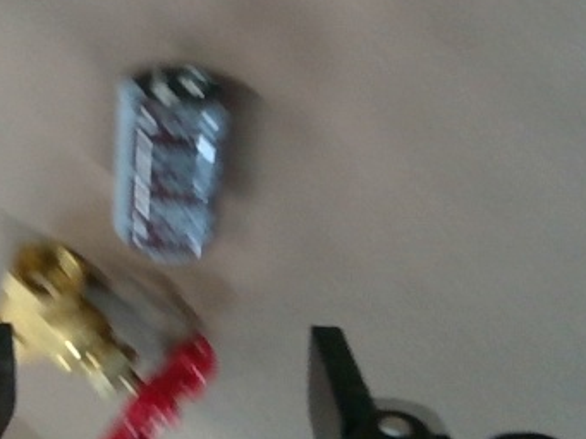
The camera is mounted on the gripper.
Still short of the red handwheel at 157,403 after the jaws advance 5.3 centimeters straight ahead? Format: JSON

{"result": false}

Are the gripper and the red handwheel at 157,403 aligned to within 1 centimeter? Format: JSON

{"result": false}

